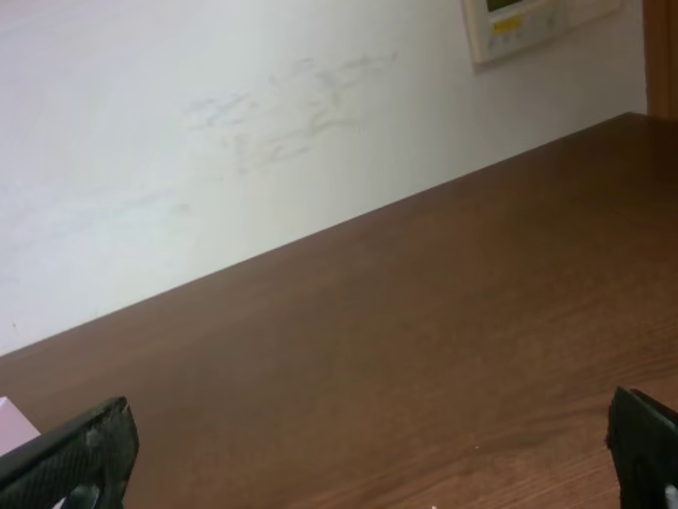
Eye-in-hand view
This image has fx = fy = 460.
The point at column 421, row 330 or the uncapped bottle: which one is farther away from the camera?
Not in view
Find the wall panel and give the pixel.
column 527, row 21
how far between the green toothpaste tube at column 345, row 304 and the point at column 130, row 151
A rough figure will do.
Can't see any green toothpaste tube
